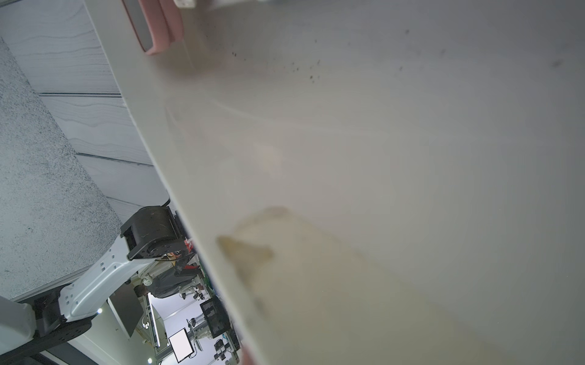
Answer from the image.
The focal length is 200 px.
Question: Depth reading at the spot at pixel (58,256)?
Answer: approximately 54.6 cm

Question: Is the spot at pixel (123,136) nearer the camera than the spot at pixel (62,320) is? Return a boolean.
Answer: false

Question: depth of the spot at pixel (88,71)
Answer: approximately 42.9 cm

Question: How far away does the spot at pixel (139,176) sit from the point where this was shot?
Answer: approximately 59.0 cm

